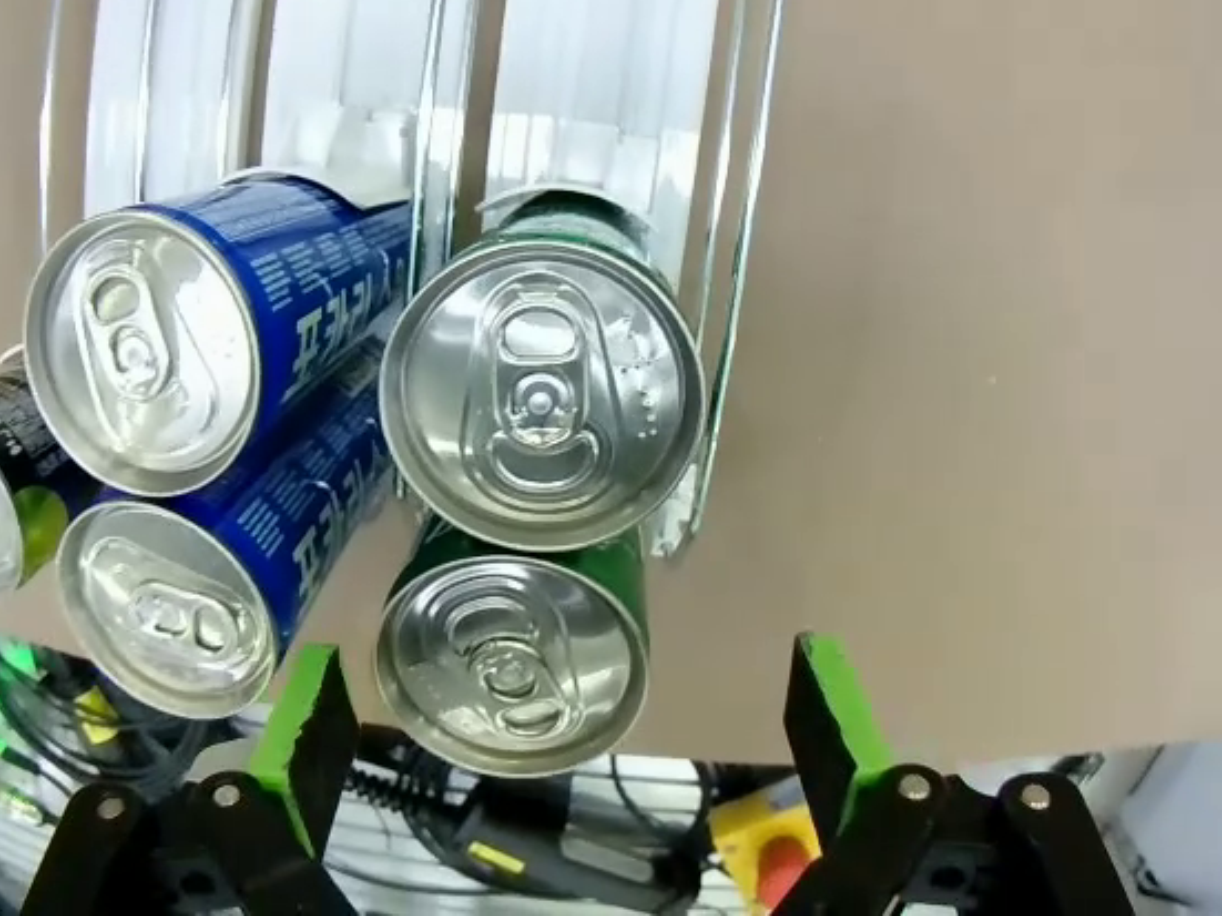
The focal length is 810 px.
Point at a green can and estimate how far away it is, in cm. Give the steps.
Position in the image: (511, 650)
Endpoints: (378, 641), (646, 659)
Size in the image = √((646 - 378)² + (659 - 641)²) = 269 px
Physical size ≈ 4.9 cm
Distance from the camera = focal length · physical size / size in the image = 810 · 4.9 / 269 = 14.8 cm
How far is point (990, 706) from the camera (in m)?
0.318
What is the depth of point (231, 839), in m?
0.081
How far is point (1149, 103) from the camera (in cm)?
23.5
